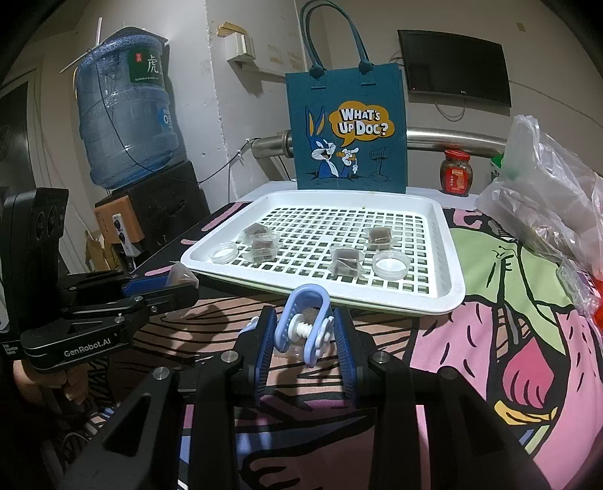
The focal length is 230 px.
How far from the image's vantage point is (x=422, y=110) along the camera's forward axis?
1.166m

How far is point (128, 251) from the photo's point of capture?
1.396 feet

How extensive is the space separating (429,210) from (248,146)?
0.520m

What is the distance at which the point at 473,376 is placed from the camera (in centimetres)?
12.3

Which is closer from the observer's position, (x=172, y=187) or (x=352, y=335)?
(x=352, y=335)

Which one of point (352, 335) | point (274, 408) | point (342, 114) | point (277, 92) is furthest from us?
point (277, 92)

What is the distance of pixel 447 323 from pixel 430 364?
0.160 ft

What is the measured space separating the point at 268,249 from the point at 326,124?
0.349 metres

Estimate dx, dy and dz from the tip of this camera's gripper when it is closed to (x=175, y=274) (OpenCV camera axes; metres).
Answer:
(-0.106, -0.019, 0.041)

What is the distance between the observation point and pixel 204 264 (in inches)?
9.64

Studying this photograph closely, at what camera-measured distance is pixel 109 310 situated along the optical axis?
0.332 feet

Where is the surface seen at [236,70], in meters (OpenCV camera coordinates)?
(-0.188, -0.518, 0.486)

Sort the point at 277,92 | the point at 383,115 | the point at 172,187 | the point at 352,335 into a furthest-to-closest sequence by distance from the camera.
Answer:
the point at 277,92 > the point at 172,187 > the point at 383,115 > the point at 352,335

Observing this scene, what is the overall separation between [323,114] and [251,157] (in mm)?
271

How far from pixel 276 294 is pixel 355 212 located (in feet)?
0.672

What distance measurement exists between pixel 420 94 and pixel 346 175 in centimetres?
125.4

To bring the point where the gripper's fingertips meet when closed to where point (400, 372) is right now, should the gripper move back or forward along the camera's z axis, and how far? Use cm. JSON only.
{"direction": "back", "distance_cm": 6.3}

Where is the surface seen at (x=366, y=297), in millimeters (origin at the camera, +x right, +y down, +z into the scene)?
(49, 34, 172)

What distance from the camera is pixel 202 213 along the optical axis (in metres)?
0.602

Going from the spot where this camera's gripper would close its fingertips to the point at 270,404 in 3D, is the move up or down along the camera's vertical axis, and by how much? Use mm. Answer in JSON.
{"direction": "down", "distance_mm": 73}

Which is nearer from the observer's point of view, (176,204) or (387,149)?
(387,149)

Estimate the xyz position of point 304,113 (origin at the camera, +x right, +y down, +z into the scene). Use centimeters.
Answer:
(0.3, -31.2, 45.2)

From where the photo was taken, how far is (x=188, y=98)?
473mm

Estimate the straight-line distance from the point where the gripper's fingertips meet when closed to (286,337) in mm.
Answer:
20

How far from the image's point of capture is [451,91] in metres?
0.967

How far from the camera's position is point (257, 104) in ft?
1.991

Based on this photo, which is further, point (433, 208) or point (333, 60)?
point (333, 60)
